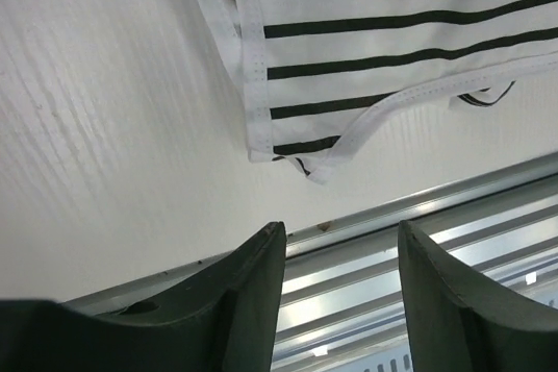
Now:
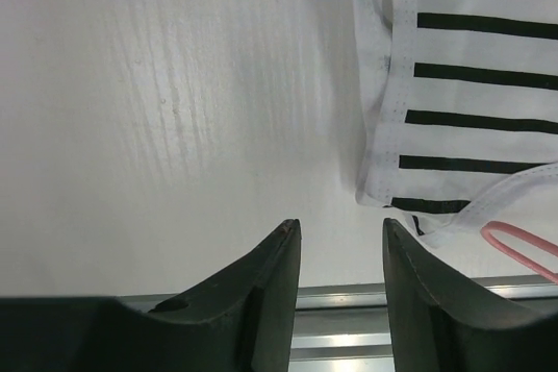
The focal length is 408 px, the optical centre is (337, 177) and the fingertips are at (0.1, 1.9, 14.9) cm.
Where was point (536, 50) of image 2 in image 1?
out of view
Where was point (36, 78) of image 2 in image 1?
out of view
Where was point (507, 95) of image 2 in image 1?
[349, 40]
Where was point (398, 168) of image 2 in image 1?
[271, 120]
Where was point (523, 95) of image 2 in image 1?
[361, 37]
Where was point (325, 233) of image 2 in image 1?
[231, 196]
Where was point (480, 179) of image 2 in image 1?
[345, 116]
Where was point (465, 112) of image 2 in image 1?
[318, 61]
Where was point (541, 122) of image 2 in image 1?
[382, 58]
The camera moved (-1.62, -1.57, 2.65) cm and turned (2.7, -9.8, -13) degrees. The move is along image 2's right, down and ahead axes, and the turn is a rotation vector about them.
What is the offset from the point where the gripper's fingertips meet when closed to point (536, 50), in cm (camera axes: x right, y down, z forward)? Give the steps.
Match in image 1: out of view, so can't triangulate
Estimated depth ≈ 15.1 cm
Right of the camera ≈ 7.5 cm
Down from the camera ≈ -4.8 cm
Offset = (right, down, depth) - fingertips = (7.5, -4.8, 15.1) - (0.1, 1.9, 14.9) = (7.4, -6.7, 0.2) cm
Between the fingers? no
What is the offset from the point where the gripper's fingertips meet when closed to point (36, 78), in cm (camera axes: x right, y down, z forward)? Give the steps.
Match in image 1: out of view, so can't triangulate
Estimated depth ≈ 17.6 cm
Right of the camera ≈ -13.2 cm
Down from the camera ≈ -4.3 cm
Offset = (right, down, depth) - fingertips = (-13.2, -4.3, 17.6) - (0.1, 1.9, 14.9) = (-13.3, -6.2, 2.7) cm
Between the fingers? no
